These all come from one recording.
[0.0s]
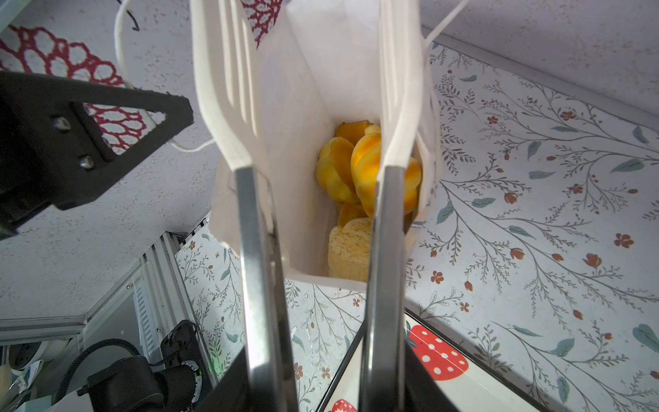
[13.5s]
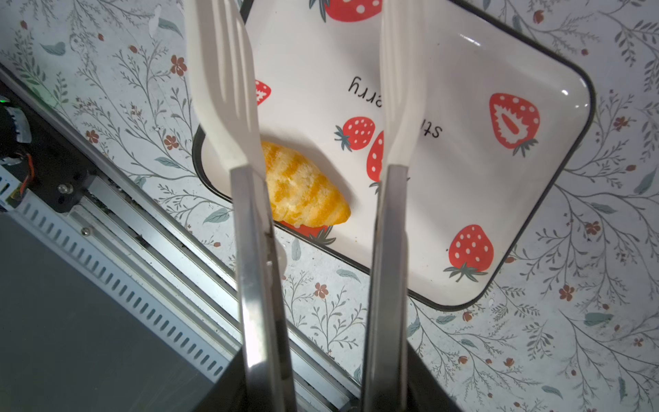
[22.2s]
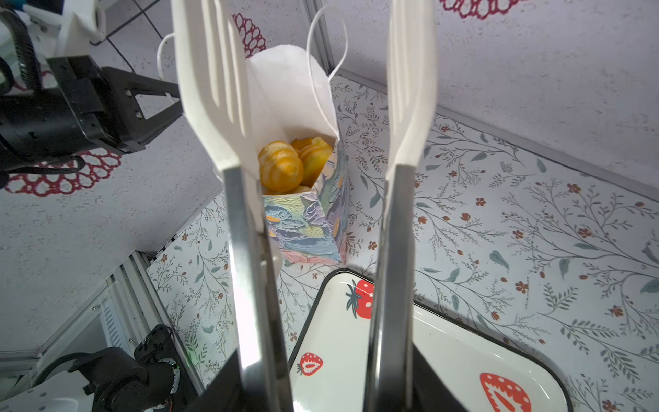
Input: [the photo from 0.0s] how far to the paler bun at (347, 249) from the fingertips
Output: I'd put it at 13.5 centimetres.
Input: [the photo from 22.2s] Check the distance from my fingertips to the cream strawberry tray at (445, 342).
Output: 34.8 centimetres from the fingertips.
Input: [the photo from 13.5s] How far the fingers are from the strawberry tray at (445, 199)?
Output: Close to 21.6 centimetres.
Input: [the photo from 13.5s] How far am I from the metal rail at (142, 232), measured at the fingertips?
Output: About 29.1 centimetres straight-line.
